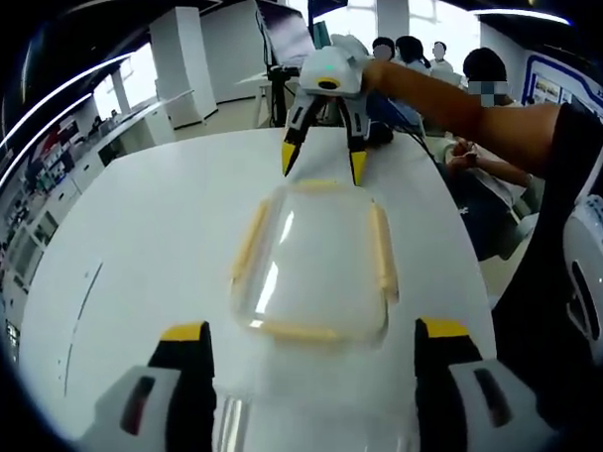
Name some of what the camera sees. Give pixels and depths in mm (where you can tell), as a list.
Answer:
- screen (282, 40)
- white table (148, 248): 250 mm
- clear storage box (311, 263)

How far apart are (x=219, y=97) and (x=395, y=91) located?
4.842 m

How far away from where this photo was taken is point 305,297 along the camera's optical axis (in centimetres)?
18.8

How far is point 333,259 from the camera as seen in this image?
21.4cm

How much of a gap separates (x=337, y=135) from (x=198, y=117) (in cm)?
372.5

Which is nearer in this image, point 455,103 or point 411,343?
point 411,343

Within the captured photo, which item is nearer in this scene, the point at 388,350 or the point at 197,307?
the point at 388,350

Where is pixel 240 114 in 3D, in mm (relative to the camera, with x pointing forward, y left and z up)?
(3050, 1042, 1864)

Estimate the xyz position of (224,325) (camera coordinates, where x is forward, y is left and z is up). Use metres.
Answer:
(0.174, 0.074, -0.095)

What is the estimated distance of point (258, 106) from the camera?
1.759 meters

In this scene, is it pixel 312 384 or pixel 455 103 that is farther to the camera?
pixel 455 103

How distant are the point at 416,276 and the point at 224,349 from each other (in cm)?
20.2

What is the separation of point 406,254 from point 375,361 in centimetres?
12.0

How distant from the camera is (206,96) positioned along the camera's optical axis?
312.7cm

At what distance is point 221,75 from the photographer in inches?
134.28

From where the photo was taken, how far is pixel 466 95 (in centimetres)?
23.3

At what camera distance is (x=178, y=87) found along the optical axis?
2.655m

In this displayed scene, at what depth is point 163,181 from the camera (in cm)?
37.6
